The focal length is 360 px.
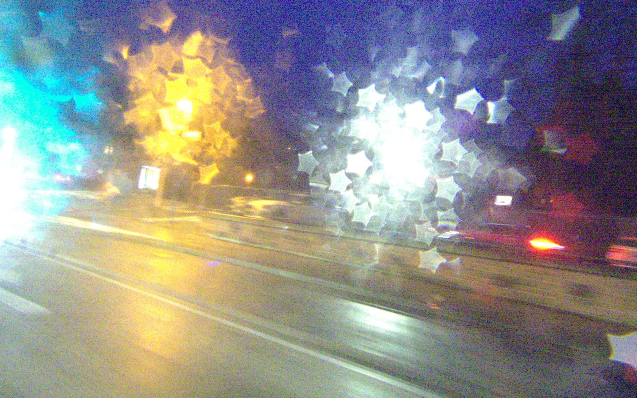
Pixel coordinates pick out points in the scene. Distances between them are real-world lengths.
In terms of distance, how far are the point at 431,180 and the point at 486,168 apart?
7.30 metres

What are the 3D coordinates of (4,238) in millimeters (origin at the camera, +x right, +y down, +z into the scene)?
(-6816, 837, 7719)

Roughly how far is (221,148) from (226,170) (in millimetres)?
1693

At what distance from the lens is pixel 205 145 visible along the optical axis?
873 inches

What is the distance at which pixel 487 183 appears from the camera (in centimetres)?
4796

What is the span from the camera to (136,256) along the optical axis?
825 cm

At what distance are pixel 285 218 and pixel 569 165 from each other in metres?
18.5

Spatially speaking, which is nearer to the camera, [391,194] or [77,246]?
[77,246]

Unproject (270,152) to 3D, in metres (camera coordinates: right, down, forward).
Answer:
(-3.20, -2.96, 23.85)

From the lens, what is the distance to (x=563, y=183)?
21.3 m

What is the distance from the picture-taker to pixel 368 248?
1016 cm

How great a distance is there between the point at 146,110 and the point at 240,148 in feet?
21.0

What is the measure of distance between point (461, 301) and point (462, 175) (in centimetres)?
4436

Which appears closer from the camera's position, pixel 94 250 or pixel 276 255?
pixel 94 250

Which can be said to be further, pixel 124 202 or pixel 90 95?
pixel 124 202

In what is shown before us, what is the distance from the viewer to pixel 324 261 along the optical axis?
10728 millimetres

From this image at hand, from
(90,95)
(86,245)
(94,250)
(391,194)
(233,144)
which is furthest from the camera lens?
(391,194)

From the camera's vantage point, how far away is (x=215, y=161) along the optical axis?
75.4 feet

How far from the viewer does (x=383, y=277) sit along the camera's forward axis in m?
9.38

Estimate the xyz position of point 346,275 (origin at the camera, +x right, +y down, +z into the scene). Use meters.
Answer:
(0.67, 1.76, 8.57)

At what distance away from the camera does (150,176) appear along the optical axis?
2822cm

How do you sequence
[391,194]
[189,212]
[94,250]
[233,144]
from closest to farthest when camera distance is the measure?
[94,250] → [189,212] → [233,144] → [391,194]

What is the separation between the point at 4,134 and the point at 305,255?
25.9 m
